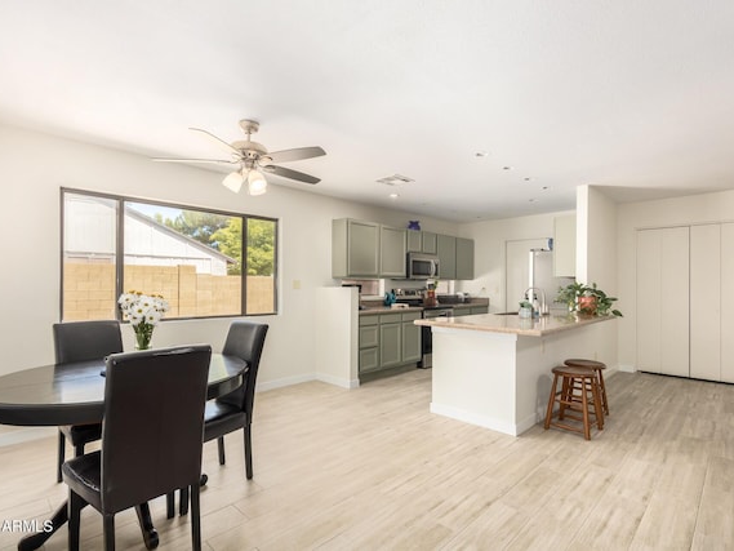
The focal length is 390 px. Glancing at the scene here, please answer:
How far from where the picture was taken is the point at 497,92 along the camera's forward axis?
7.95 feet

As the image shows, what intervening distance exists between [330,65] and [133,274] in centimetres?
281

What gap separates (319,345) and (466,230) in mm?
4022

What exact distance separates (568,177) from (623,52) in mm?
2492

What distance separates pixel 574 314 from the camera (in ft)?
13.8

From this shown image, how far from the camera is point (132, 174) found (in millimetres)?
3692

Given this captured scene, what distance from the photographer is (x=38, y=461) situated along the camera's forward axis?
9.26ft

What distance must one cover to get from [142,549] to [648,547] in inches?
96.3

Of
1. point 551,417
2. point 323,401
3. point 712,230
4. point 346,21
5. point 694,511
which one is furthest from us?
point 712,230

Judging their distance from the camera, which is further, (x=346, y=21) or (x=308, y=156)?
(x=308, y=156)

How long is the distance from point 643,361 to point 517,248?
8.29 feet

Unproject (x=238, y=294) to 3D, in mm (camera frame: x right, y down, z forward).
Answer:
(-1472, 221, 4509)

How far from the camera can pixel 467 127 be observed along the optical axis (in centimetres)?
297

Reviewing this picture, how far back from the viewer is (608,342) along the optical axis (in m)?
5.33

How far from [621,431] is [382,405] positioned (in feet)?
7.09

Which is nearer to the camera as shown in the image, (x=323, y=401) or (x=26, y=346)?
(x=26, y=346)

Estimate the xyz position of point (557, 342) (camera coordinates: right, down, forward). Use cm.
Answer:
(195, 69, 397)

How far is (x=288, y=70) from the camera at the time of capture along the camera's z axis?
222 centimetres

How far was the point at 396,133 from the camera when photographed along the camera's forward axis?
3.11m

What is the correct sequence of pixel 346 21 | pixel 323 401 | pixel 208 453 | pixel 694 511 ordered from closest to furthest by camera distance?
pixel 346 21 < pixel 694 511 < pixel 208 453 < pixel 323 401

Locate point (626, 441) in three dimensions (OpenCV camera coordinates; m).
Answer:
(2.10, 1.35, 3.13)

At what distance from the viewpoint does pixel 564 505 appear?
7.34 feet

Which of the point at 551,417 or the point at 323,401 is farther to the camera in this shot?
the point at 323,401
